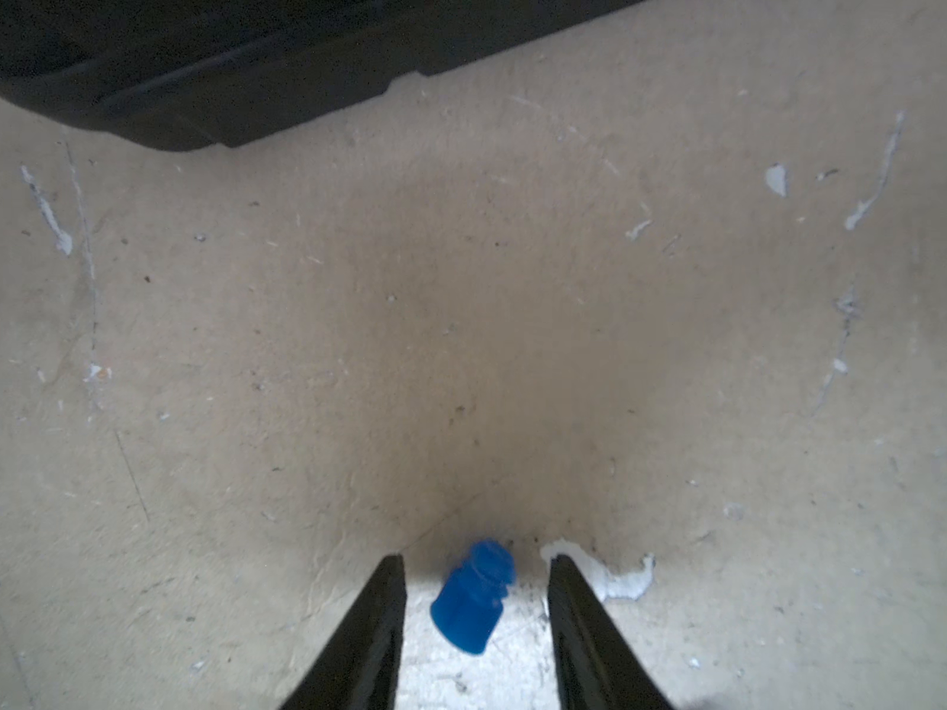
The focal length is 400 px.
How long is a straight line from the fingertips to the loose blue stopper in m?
about 0.007 m
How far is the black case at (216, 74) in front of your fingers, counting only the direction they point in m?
about 0.026 m
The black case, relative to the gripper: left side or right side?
left
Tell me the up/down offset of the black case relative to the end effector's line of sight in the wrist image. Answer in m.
up by 0.098 m
